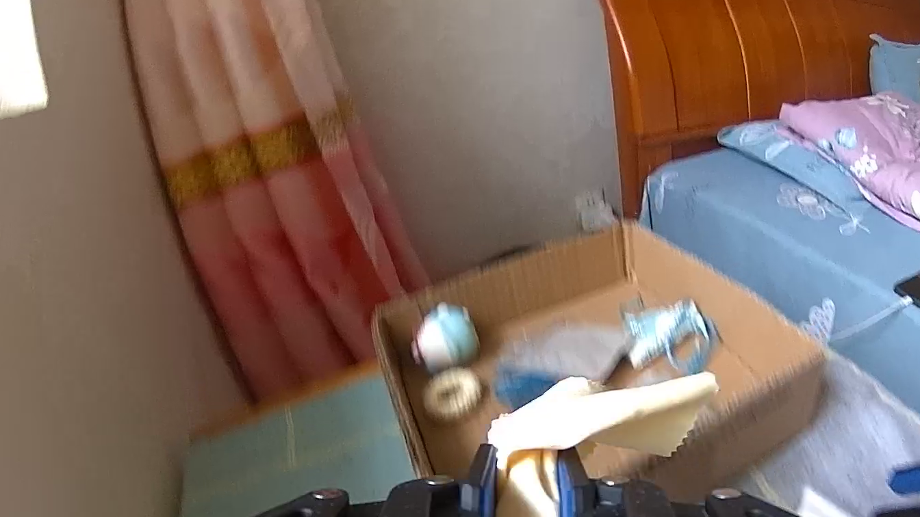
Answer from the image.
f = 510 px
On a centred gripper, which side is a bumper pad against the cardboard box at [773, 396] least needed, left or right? left
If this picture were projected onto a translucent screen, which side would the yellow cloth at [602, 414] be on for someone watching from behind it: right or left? left
